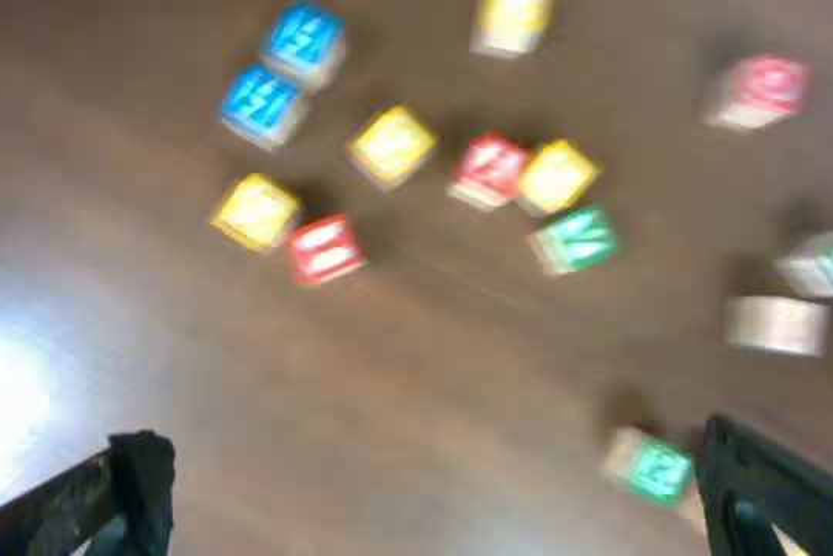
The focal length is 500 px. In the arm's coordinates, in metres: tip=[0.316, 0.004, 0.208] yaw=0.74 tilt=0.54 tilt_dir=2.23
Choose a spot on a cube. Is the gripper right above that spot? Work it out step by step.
Cube: at (324, 252)
Going straight down, the gripper lands at: (400, 362)
Error right in the picture ~ -0.044 m
Error up in the picture ~ 0.063 m
Picture right, in the arm's axes = (cos(yaw), sin(yaw)) = (cos(0.74), sin(0.74)) = (0.738, 0.674)
Picture up, in the arm's axes = (-sin(yaw), cos(yaw)) = (-0.674, 0.738)
Move = error right * picture right + error up * picture up = -0.044 * (0.738, 0.674) + 0.063 * (-0.674, 0.738) = (-0.075, 0.017) m
Goal = tip + move = (0.316, 0.004) + (-0.075, 0.017) = (0.241, 0.021) m
Distance to move = sqrt((-0.075)**2 + 0.017**2) = 0.077 m
Lined up (within 0.02 m)? 0.077 >= 0.02, so no
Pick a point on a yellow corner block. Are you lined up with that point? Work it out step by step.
Yellow corner block: at (256, 209)
Going straight down, the gripper lands at: (400, 362)
Error right in the picture ~ -0.083 m
Error up in the picture ~ 0.088 m
Picture right, in the arm's axes = (cos(yaw), sin(yaw)) = (cos(0.74), sin(0.74)) = (0.738, 0.674)
Picture up, in the arm's axes = (-sin(yaw), cos(yaw)) = (-0.674, 0.738)
Move = error right * picture right + error up * picture up = -0.083 * (0.738, 0.674) + 0.088 * (-0.674, 0.738) = (-0.121, 0.009) m
Goal = tip + move = (0.316, 0.004) + (-0.121, 0.009) = (0.195, 0.013) m
Distance to move = sqrt((-0.121)**2 + 0.009**2) = 0.121 m
Lined up (within 0.02 m)? 0.121 >= 0.02, so no
